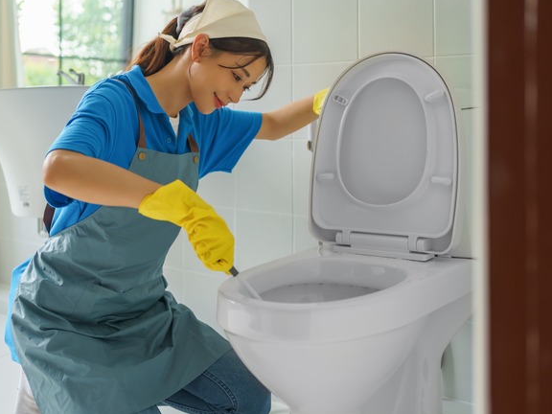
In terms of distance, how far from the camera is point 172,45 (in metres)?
1.39

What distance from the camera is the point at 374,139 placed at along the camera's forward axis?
146cm

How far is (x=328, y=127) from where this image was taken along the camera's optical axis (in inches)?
58.9

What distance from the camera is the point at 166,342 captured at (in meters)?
1.41

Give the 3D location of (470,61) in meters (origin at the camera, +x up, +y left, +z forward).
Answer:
(0.30, -0.40, 1.44)

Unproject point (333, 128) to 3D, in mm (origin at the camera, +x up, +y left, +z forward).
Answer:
(168, -125, 1498)

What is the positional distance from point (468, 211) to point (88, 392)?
2.75 feet

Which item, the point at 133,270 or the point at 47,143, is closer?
the point at 133,270

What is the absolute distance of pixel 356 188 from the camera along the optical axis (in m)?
1.49

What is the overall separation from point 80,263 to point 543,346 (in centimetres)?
117

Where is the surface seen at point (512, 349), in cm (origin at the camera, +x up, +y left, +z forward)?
(-5, -8, 25)

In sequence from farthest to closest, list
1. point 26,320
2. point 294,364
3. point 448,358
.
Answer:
point 448,358
point 26,320
point 294,364

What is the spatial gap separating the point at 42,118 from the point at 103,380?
0.93 m

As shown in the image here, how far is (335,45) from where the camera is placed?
1616 mm

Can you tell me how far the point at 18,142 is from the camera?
194 centimetres

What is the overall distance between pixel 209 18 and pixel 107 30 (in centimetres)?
126

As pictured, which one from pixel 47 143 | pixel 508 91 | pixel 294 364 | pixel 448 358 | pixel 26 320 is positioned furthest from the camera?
pixel 47 143

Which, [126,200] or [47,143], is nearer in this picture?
[126,200]

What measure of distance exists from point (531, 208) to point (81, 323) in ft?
3.92

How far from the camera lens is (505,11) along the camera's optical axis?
24 centimetres

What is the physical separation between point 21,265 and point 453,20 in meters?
1.02

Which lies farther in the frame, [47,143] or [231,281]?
[47,143]

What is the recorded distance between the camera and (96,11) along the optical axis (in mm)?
2492
